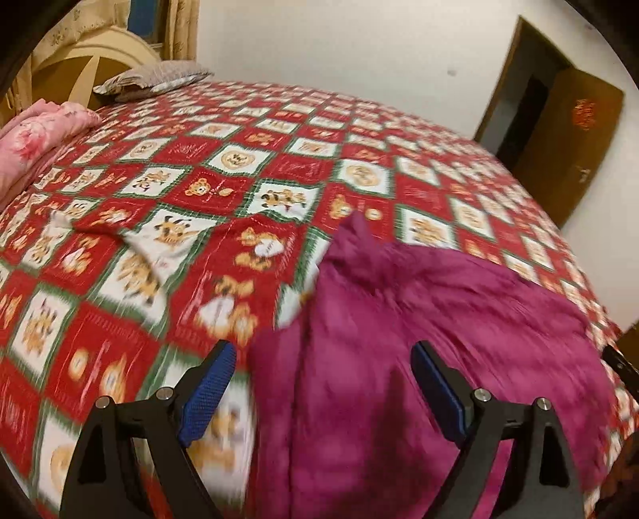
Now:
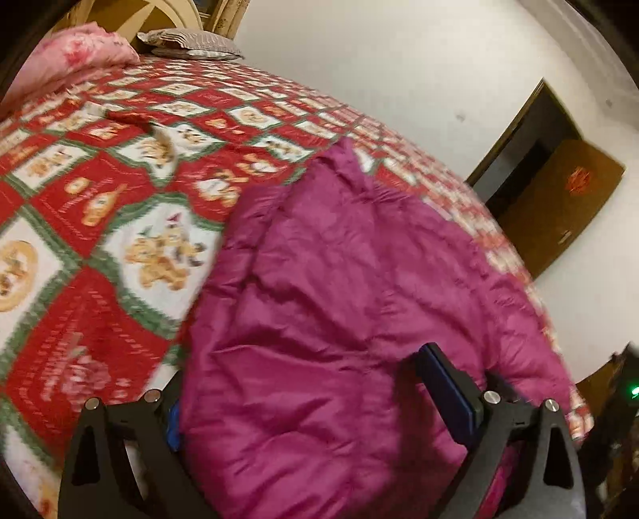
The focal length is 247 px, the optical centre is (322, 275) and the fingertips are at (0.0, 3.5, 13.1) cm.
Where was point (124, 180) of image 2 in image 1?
[121, 346]
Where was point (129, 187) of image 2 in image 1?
[129, 361]
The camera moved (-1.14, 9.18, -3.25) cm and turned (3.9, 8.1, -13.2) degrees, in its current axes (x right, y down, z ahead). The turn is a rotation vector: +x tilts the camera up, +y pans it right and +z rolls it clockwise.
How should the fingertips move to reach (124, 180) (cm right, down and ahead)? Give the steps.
Same point in image 1: (121, 346)
Lens distortion: too large to triangulate
Estimated depth: about 13.0 cm
Right of the camera: about -14.8 cm
Down from the camera: about -7.1 cm
From the fingertips = (right, down, depth) - fingertips = (-14.8, -7.1, 13.0) - (0.0, 3.5, 13.1) = (-14.8, -10.6, -0.1) cm
Between the fingers? no
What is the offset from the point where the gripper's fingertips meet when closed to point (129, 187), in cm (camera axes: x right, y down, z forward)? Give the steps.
Same point in image 1: (129, 361)
Lens distortion: too large to triangulate
Estimated depth: about 12.9 cm
Right of the camera: about -14.0 cm
Down from the camera: about -6.4 cm
From the fingertips = (right, down, depth) - fingertips = (-14.0, -6.4, 12.9) - (0.0, 3.5, 13.1) = (-14.0, -9.9, -0.2) cm
Between the fingers? no
